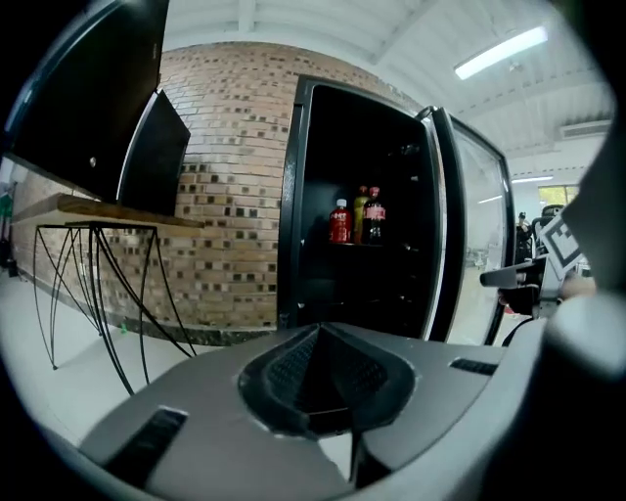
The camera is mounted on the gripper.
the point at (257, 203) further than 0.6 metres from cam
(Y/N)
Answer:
Y
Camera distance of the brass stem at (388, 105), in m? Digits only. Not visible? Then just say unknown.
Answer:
unknown
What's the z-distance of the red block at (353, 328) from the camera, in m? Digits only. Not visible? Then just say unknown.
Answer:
unknown
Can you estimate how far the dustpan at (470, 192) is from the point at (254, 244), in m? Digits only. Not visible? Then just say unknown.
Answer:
unknown
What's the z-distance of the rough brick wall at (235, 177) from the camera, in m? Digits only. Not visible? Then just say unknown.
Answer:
0.731
